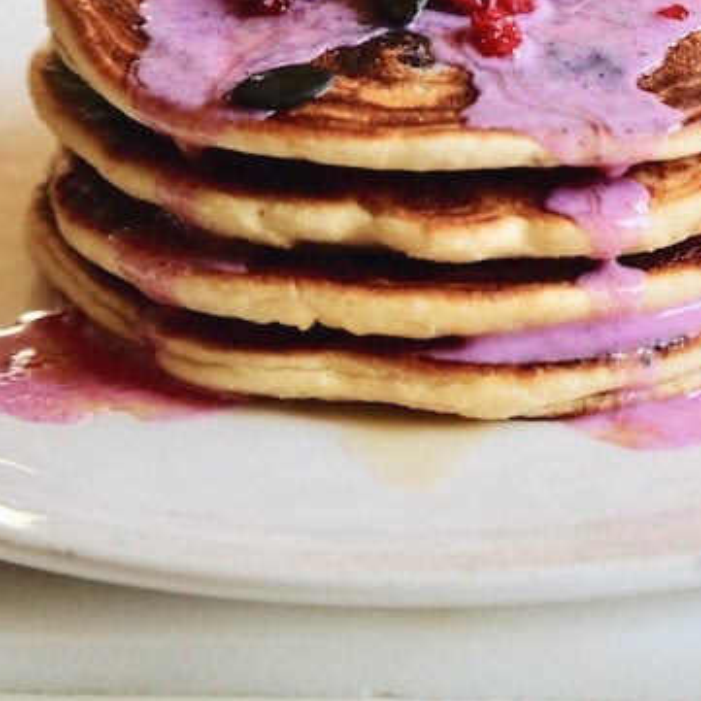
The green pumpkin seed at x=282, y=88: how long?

0.014 meters

